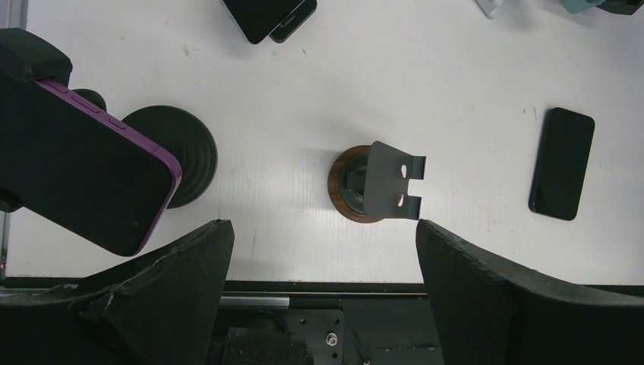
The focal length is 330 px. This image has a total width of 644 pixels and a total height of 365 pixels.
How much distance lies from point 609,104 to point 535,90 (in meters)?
0.12

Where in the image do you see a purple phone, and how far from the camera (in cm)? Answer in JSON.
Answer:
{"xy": [83, 175], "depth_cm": 15.0}

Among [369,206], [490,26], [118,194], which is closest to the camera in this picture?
[118,194]

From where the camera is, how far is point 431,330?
16.42 inches

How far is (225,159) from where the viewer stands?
377 mm

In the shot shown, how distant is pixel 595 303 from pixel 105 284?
99 mm

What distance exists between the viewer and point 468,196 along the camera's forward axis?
1.401ft

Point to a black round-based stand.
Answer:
(178, 153)

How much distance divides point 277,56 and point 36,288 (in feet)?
1.19

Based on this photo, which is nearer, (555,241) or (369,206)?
(369,206)

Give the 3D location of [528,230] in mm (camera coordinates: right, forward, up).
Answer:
(273, 441, -59)

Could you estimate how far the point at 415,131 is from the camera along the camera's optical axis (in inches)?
16.35

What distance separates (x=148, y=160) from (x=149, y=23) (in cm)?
30.4

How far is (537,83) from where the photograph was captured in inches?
17.55

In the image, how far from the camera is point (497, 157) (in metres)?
0.43

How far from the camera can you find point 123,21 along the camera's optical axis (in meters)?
0.36

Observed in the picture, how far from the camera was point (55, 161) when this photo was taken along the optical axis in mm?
148

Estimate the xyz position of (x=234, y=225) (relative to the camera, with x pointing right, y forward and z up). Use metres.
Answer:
(-0.105, 0.378, -0.045)

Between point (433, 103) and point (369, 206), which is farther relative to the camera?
point (433, 103)
